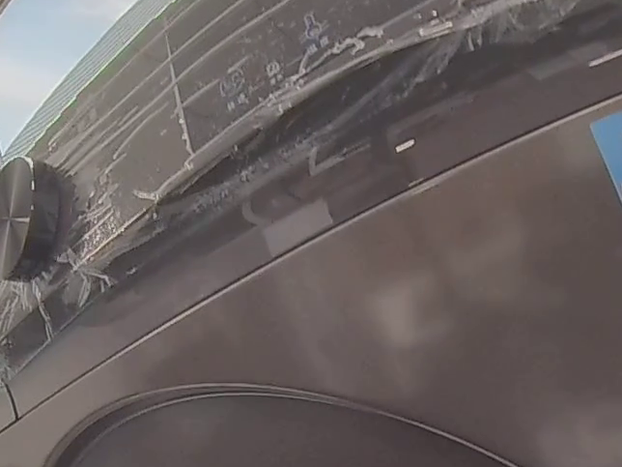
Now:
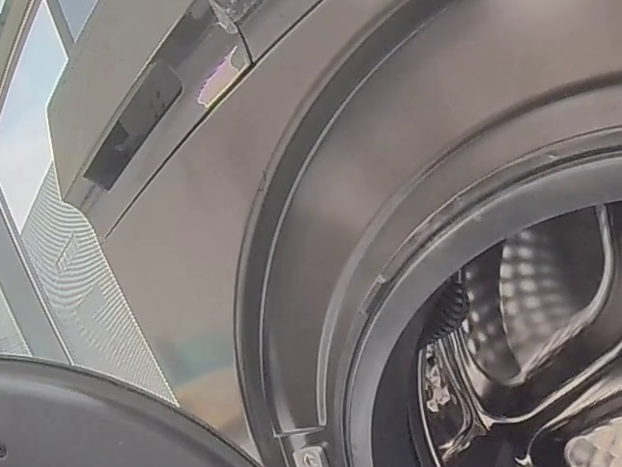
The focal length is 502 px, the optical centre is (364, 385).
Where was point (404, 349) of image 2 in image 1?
out of view
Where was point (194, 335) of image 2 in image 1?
out of view
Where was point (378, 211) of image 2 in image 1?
out of view
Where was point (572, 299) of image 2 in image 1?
out of view
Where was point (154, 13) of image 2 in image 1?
out of view
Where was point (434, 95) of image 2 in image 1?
out of view
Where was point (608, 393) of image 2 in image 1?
out of view
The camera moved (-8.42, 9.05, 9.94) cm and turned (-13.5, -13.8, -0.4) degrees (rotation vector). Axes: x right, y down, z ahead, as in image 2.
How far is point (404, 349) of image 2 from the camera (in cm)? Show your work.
In image 1: out of view, so can't triangulate
Depth ~ 24.4 cm
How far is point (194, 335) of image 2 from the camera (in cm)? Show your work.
In image 1: out of view, so can't triangulate
Depth ~ 30.4 cm
